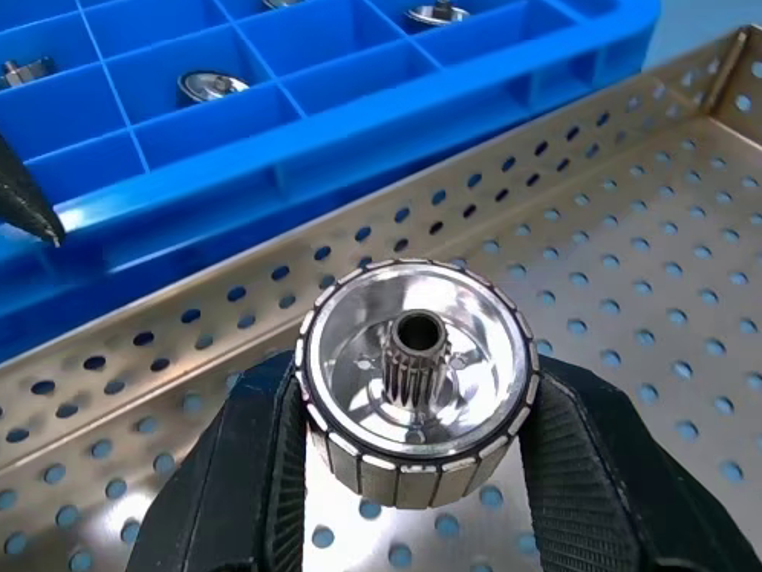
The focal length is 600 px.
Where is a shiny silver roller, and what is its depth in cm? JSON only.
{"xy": [416, 358], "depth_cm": 7.6}
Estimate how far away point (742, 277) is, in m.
0.209
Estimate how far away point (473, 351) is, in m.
0.086
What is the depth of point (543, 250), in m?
0.222
